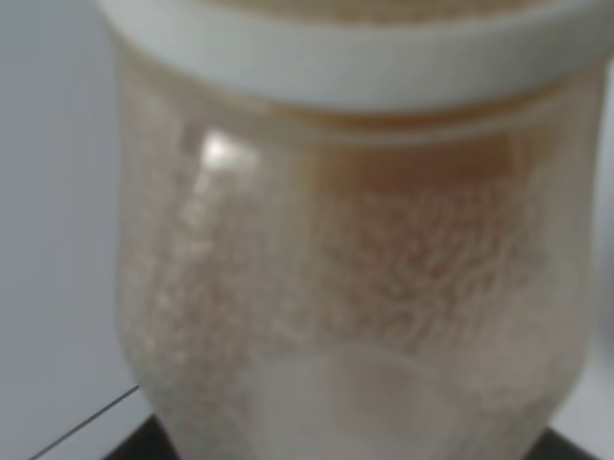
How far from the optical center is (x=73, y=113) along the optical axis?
1.060 feet

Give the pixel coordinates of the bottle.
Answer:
(355, 278)

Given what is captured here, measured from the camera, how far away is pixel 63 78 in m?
0.318

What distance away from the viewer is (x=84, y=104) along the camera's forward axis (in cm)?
32.4

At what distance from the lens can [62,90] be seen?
0.319m

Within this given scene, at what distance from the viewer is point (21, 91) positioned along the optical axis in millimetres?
315
